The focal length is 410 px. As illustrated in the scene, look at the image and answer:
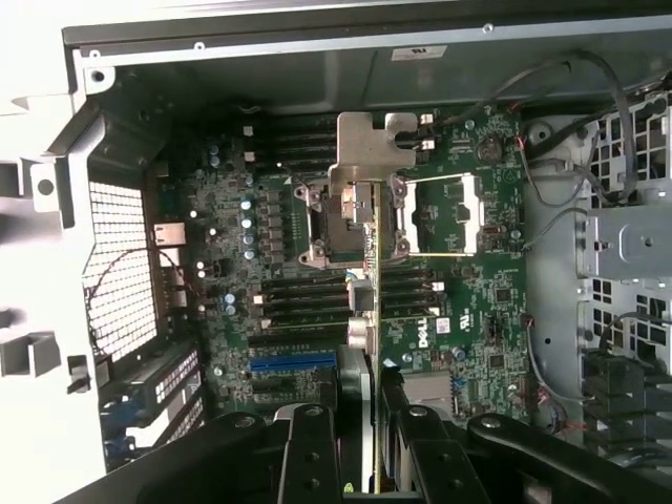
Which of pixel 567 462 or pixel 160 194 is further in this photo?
pixel 160 194

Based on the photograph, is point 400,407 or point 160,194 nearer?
point 400,407

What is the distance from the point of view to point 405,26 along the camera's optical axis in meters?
0.196

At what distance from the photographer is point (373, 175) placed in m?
0.137

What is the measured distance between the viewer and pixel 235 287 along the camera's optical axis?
0.354 meters

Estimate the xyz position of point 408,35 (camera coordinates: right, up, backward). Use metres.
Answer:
(0.036, 0.106, -0.197)

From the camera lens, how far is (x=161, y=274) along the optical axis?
0.332m

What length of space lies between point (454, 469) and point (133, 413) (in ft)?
0.741

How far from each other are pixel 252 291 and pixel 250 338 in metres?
0.041

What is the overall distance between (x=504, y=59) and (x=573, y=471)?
0.804 feet

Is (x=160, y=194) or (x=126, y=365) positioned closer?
(x=126, y=365)

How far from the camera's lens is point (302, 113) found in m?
0.343

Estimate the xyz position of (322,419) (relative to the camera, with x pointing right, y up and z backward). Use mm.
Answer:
(-3, -40, -103)

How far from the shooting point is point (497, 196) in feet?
1.152

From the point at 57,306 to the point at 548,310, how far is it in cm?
44.5

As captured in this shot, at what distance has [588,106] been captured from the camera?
1.172 ft

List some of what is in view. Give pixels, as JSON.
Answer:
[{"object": "gpu", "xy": [370, 305]}]

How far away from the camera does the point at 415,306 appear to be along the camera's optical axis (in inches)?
13.87
